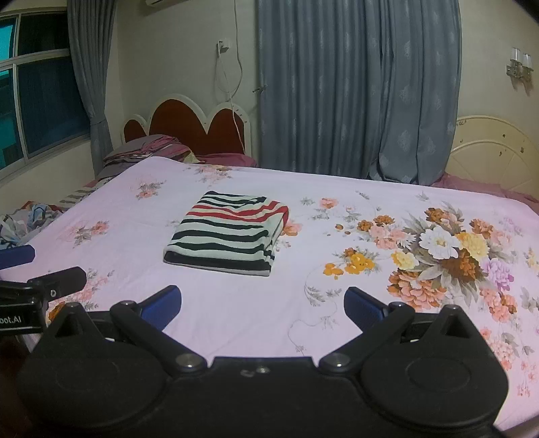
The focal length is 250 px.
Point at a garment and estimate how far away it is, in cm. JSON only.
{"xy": [229, 233], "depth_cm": 48.2}
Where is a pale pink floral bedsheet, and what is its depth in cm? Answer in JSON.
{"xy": [425, 247], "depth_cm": 50.5}
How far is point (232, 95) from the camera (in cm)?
182.9
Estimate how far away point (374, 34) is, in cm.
123.8
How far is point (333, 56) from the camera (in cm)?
144.5
